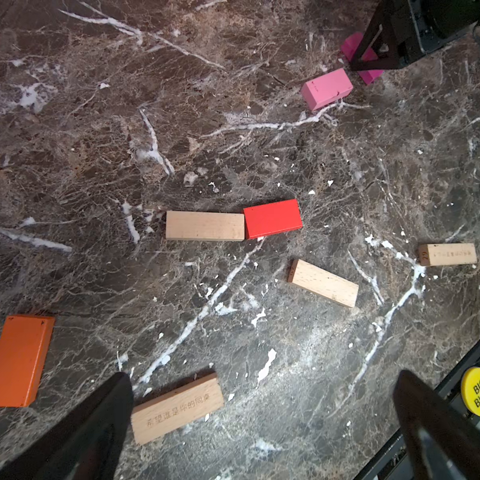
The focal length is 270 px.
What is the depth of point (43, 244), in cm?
23.6
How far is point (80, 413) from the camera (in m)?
0.074
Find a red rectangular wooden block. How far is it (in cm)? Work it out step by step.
Pixel: (272, 218)
Edge pixels: (244, 224), (300, 213)
Size in pixels = √((300 − 244)² + (224 − 213)²) = 57 px
True size ≈ 6.2 cm
Distance = focal length × true size / size in pixels = 270 × 6.2 / 57 = 29.4 cm
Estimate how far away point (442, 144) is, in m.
0.381
